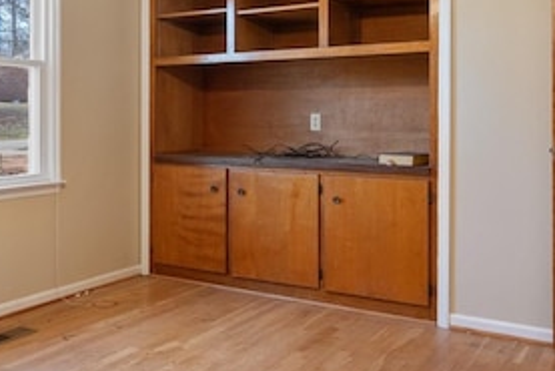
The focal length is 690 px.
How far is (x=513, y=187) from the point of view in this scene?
3.69m

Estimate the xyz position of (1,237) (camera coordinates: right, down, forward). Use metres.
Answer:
(-1.50, 0.29, 3.61)

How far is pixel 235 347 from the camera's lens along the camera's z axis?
3.38 metres

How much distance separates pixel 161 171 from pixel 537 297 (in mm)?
2337

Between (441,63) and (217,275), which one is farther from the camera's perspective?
(217,275)

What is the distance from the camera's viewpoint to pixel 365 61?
4.45m

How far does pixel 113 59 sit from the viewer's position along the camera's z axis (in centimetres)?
436

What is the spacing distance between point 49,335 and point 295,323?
129cm

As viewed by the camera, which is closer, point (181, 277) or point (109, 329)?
point (109, 329)

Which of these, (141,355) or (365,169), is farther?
(365,169)

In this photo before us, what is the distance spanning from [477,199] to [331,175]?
78 centimetres

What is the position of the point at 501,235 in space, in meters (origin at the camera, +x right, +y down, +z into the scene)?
(1.10, 0.24, 3.75)

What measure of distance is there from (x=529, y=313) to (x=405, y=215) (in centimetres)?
74

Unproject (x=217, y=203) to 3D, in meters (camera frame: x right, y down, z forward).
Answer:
(-0.40, 0.11, 4.47)

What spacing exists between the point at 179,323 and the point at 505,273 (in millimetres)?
1671

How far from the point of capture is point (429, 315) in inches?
155

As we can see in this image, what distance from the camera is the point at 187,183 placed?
4573 millimetres

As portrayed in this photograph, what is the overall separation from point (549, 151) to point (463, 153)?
40cm

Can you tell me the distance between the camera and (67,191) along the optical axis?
4054 mm

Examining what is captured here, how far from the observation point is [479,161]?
3759 mm

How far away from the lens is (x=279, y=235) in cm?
428

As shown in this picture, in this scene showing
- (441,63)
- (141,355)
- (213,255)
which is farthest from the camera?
(213,255)

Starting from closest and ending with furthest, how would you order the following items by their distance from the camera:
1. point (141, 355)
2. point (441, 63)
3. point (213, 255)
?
point (141, 355), point (441, 63), point (213, 255)
